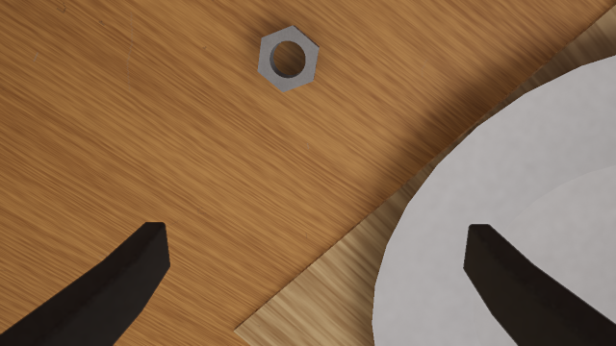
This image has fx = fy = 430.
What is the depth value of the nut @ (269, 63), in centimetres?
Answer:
19.2 centimetres
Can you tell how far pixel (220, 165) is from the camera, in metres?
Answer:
0.223 metres
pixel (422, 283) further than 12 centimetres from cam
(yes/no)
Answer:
yes
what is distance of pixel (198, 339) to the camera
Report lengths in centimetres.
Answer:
26.1 centimetres
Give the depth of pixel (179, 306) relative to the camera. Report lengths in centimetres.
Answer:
25.4 centimetres
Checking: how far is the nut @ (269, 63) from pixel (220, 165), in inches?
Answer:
2.5 inches
